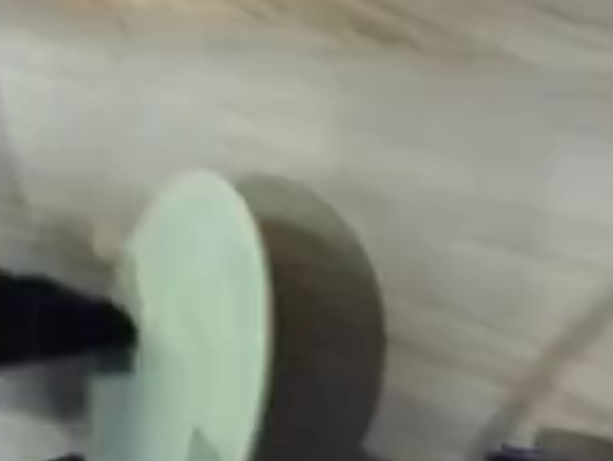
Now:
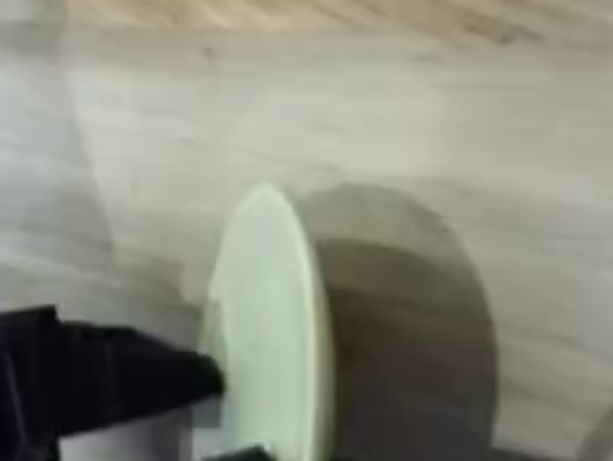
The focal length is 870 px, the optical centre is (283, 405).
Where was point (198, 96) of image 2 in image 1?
[113, 67]
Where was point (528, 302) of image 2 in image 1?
[401, 269]
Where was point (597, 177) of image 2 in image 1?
[461, 166]
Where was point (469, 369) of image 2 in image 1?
[350, 324]
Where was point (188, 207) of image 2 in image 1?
[100, 170]
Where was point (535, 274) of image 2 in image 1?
[408, 245]
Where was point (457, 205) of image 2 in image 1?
[345, 183]
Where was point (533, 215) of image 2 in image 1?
[408, 195]
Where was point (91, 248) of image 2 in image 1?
[1, 203]
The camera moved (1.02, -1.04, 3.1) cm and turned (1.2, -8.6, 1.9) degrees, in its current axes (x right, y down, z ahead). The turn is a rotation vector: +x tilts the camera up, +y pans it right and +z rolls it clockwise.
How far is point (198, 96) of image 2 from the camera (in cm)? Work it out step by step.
Same point in image 1: (113, 67)
Lens distortion: small
With the camera's turn undone = (113, 67) rotated by (-1.2, 8.6, -1.9) degrees = (236, 97)
Disparity in x = 236 - 198 = 38 px
Pixels from centre = 236 - 283 = -47 px
Depth = (focal length × move right - pixels from centre × move ahead) / disparity = (870 × 1.02 - (-47) × 3.1) / 38 = (887.4 - (-145.7)) / 38 = 1033.1 / 38 = 27.2 cm
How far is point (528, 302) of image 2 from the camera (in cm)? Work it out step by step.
Same point in image 1: (401, 269)
Lens distortion: small
With the camera's turn undone = (401, 269) rotated by (-1.2, 8.6, -1.9) degrees = (533, 277)
Disparity in y = 277 - 302 = -25 px
Pixels from centre = 277 - 405 = -128 px
Depth = (focal length × move down - pixels from centre × move ahead) / disparity = (870 × (-1.04) - (-128) × 3.1) / (-25) = (-904.8 - (-396.8)) / (-25) = -508 / (-25) = 20.3 cm
